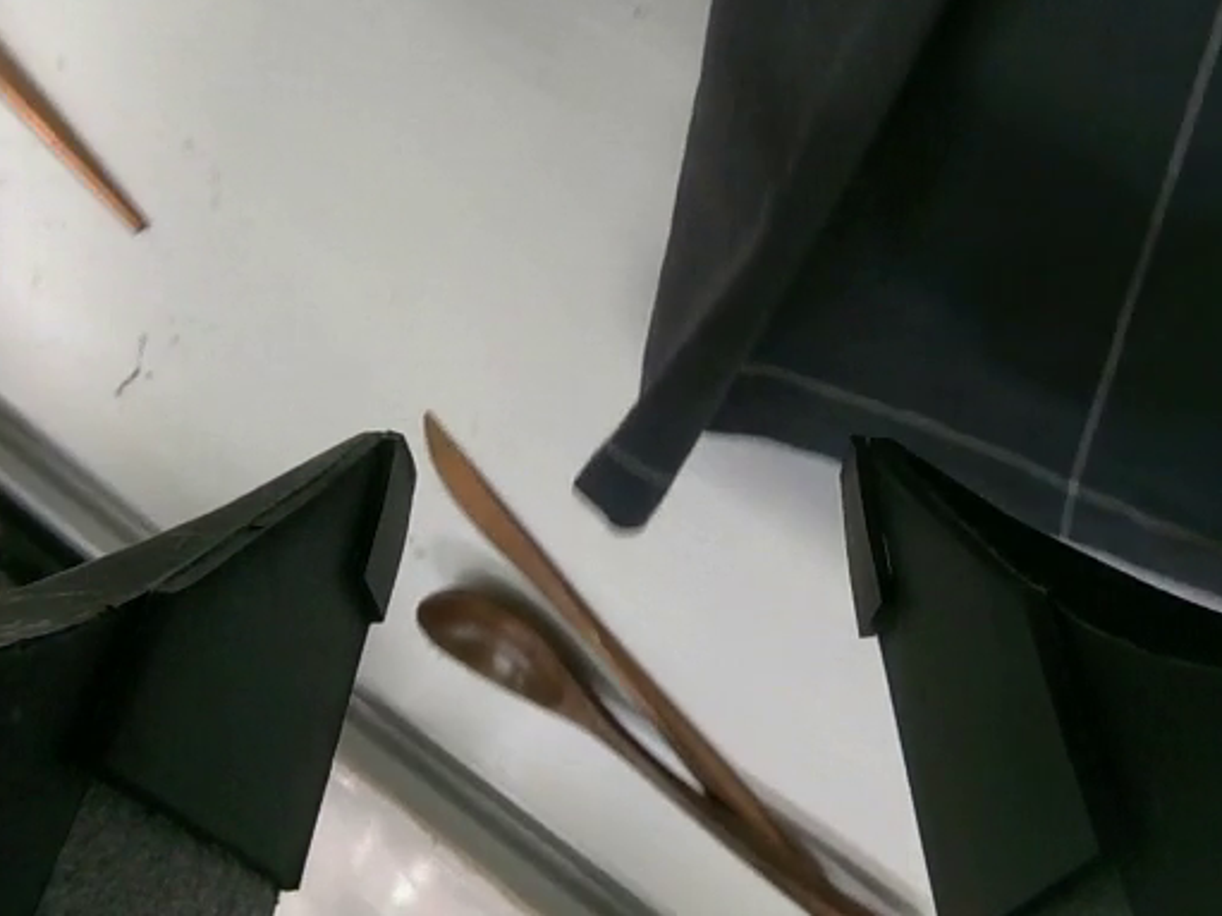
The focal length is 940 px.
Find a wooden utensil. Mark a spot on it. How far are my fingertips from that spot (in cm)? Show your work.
Where the fingertips would meet: pixel (622, 455), depth ≈ 14.9 cm
Wooden utensil: pixel (465, 484), depth ≈ 25.9 cm
Ahead = object depth − fingertip depth = 25.9 − 14.9 = 11.0 cm
Right of the fingertips ≈ -4.8 cm
Down from the fingertips ≈ 2.2 cm
Total distance = √(ahead² + right² + down²) = √(11.0² + (-4.8)² + 2.2²) = 12.2 cm
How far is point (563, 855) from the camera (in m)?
0.321
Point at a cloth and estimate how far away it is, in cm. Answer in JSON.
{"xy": [1039, 199], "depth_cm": 15.2}
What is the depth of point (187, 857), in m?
0.086
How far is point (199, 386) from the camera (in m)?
0.305
